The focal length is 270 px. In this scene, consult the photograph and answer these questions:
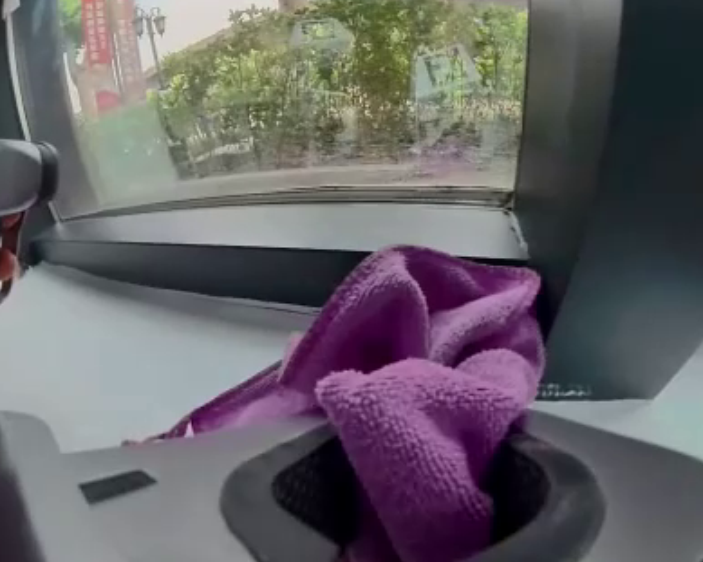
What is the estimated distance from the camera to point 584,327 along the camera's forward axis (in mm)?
71

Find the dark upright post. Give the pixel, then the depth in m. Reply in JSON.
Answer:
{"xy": [656, 98], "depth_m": 0.028}

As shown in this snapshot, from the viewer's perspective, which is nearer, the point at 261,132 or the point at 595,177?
the point at 595,177

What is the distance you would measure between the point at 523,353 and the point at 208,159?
0.315m

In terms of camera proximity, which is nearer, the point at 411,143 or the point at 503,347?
the point at 503,347

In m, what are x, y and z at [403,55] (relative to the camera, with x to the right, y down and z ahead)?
(0.028, -0.152, 0.147)

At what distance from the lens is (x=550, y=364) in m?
0.086

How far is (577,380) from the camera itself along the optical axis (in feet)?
0.283

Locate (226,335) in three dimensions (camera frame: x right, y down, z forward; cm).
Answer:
(-8.6, 3.7, 18.7)

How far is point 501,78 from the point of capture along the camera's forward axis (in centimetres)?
13.0

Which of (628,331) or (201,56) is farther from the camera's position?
(201,56)

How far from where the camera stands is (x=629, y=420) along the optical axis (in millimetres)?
79

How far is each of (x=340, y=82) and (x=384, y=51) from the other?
0.130ft

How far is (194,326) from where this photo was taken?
20.0cm

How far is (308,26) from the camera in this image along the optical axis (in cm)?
15.8

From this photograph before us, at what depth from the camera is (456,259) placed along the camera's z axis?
4.13 inches

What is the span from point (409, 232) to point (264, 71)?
18.3 cm

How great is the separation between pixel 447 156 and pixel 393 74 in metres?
0.070
